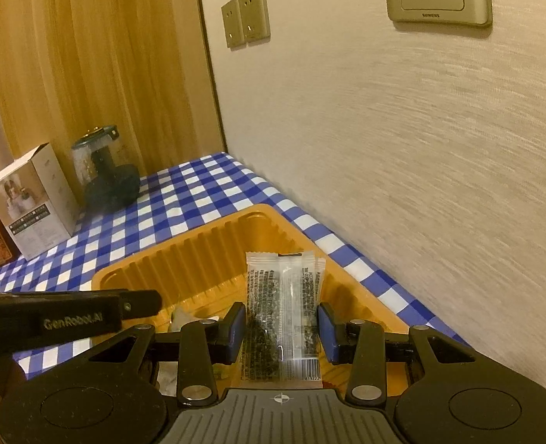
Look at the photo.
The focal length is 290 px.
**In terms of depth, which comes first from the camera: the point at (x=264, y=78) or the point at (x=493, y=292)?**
point at (x=493, y=292)

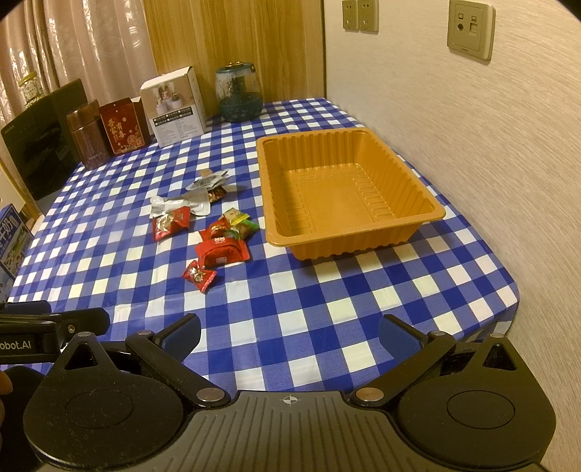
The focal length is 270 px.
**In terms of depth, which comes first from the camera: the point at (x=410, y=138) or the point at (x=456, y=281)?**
point at (x=456, y=281)

